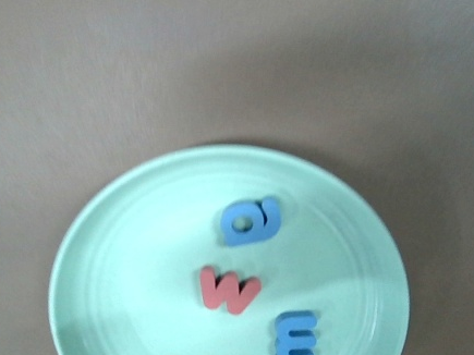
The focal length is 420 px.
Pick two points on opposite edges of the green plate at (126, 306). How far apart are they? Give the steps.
True size ≈ 19.3 cm
Edge pixels: (56, 258), (407, 308)
Size in the image = sqrt((407 - 56)^2 + (308 - 258)^2) = 355 px
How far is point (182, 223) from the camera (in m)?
0.239
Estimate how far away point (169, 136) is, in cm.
22.9
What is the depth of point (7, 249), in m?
0.255
